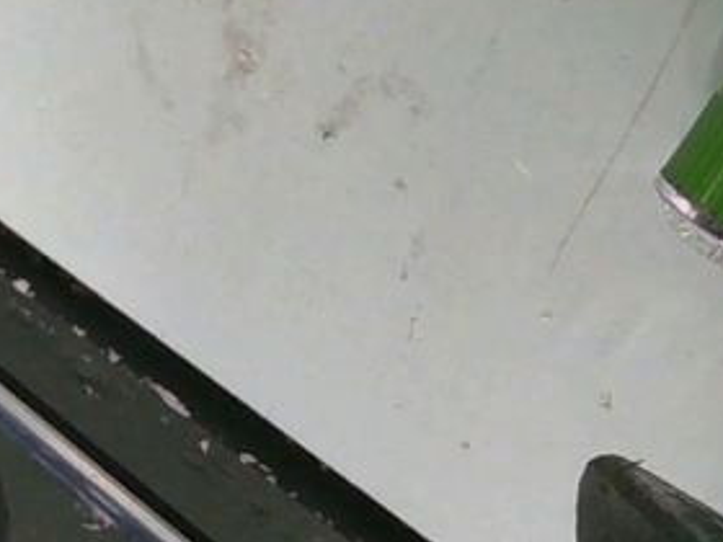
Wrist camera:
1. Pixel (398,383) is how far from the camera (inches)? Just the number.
12.7
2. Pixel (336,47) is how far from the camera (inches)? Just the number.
12.1
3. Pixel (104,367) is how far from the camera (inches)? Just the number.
15.3
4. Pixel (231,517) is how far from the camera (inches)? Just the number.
14.6
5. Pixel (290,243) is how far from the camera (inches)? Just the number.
13.1
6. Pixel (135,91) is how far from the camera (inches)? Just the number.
13.9
